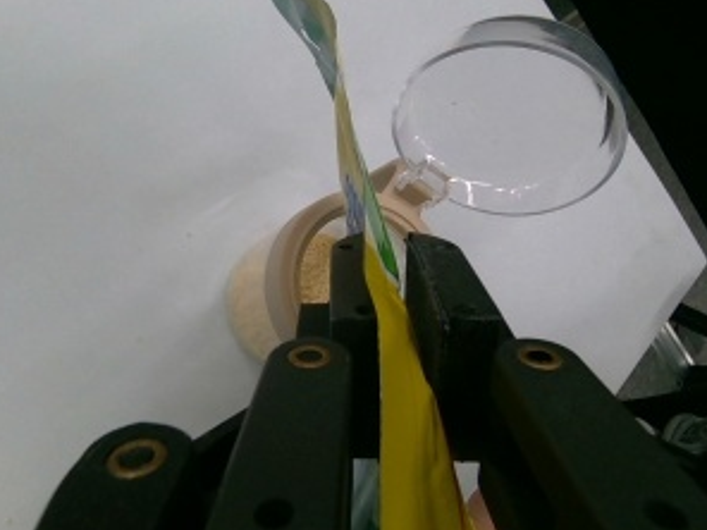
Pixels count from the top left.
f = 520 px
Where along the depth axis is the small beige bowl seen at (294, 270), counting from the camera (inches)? Approximately 7.8 in.
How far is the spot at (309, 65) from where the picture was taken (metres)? Approximately 0.321 m.
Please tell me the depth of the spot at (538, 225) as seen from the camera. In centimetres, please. Approximately 37.9 cm.
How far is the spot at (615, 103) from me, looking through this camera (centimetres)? Approximately 16.3 cm.
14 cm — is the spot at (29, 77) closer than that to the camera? No.
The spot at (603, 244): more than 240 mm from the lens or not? Yes.
